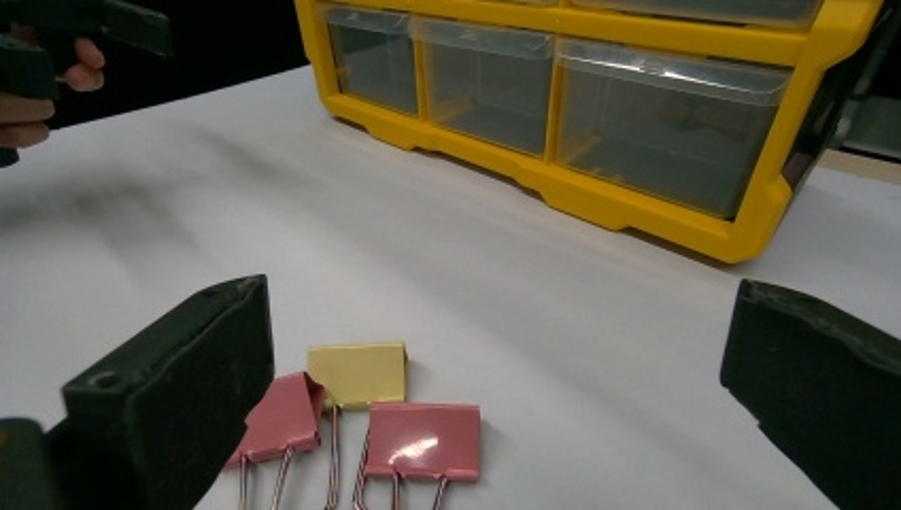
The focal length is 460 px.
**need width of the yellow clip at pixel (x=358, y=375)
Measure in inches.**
It's about 1.0 in across.

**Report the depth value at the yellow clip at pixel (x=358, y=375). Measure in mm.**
I'd say 195 mm.

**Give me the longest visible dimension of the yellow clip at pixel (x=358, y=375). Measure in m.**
0.039 m or so.

